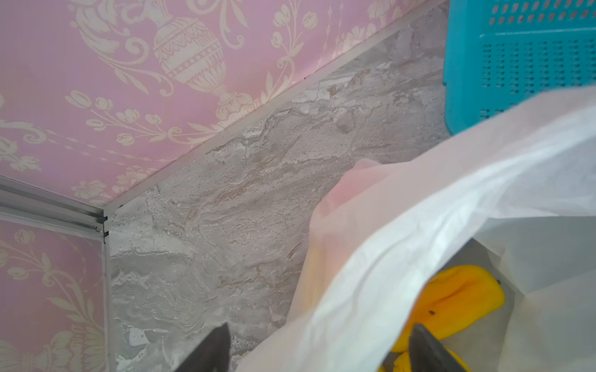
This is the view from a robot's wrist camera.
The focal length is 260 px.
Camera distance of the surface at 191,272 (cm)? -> 36.1
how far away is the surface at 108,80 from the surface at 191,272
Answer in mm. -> 251
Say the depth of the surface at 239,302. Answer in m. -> 0.321
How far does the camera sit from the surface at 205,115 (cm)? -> 43.2
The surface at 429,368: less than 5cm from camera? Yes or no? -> no
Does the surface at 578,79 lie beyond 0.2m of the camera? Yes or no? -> yes
